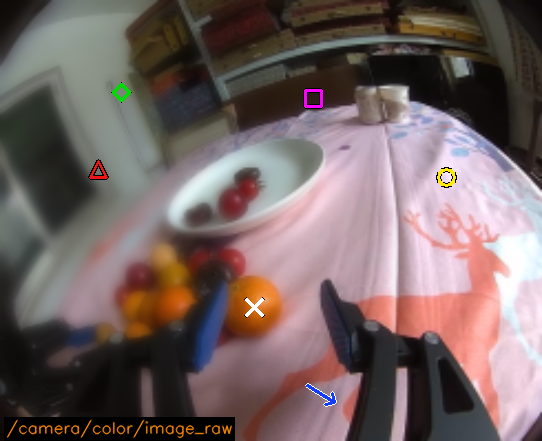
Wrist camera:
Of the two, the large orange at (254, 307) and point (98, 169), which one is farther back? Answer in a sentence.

Depth comparison of the large orange at (254, 307) and point (98, 169): the farther is point (98, 169).

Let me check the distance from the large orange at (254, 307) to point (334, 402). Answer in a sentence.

The distance separating the large orange at (254, 307) and point (334, 402) is roughly 82 millimetres.

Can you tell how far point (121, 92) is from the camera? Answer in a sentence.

In this image, the depth of point (121, 92) is roughly 1080 millimetres.

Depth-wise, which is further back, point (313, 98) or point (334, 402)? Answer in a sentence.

When point (313, 98) and point (334, 402) are compared by camera distance, the farther is point (313, 98).

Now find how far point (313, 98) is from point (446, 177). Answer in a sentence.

The direct distance between point (446, 177) and point (313, 98) works out to 1109 millimetres.

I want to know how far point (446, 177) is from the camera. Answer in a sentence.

The distance from the camera to point (446, 177) is 197 millimetres.

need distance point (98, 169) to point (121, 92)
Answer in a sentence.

The estimated distance from point (121, 92) to point (98, 169) is 601 millimetres.

